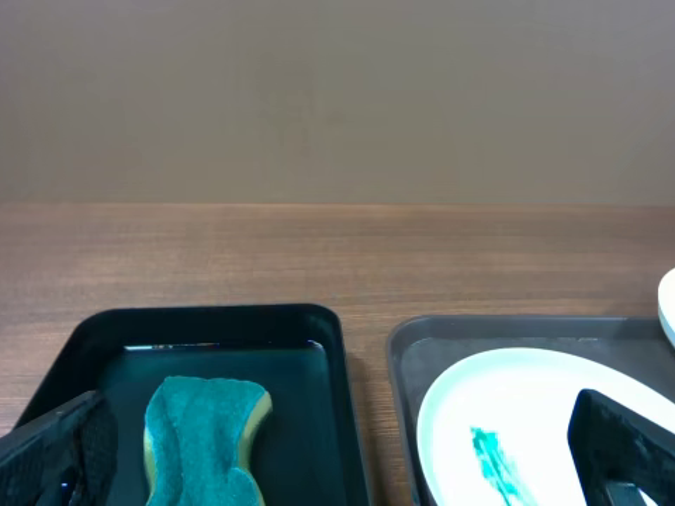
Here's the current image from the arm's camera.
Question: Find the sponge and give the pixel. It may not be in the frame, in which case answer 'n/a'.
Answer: (206, 436)

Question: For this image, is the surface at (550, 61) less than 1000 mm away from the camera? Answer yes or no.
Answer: yes

